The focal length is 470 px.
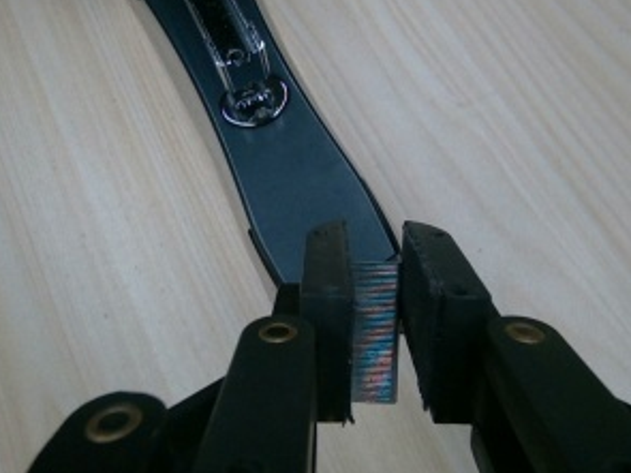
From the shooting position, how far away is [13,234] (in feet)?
0.640

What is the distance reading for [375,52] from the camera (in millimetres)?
209

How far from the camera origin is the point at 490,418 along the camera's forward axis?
6.8 cm

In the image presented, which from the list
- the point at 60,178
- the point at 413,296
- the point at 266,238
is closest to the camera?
the point at 413,296

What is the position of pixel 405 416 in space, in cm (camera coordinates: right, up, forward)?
(3.4, -6.9, 17.7)

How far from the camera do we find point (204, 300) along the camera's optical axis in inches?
7.39

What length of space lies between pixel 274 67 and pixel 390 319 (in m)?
0.134

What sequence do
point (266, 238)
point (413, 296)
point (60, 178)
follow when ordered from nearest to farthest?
point (413, 296)
point (266, 238)
point (60, 178)

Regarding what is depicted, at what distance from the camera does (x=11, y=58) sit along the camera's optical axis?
21.2cm

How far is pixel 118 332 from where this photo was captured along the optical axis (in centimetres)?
18.6

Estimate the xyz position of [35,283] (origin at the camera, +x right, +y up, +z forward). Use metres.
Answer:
(-0.112, -0.019, 0.191)

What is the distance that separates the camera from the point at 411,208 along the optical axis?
194 millimetres

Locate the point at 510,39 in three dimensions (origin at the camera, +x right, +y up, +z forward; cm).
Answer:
(9.0, 9.1, 20.9)

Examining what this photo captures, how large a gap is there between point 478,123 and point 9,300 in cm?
20.8

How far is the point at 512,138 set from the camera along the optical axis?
20.0 centimetres

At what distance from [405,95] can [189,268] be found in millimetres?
119

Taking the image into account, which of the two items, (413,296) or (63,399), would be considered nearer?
(413,296)

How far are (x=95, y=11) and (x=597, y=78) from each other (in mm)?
233

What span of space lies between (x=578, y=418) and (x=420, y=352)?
1.27 inches

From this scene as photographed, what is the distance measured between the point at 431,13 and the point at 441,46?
0.057 feet

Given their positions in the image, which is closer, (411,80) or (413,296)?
(413,296)

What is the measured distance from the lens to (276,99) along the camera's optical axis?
188 mm

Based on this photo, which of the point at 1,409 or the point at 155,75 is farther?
the point at 155,75
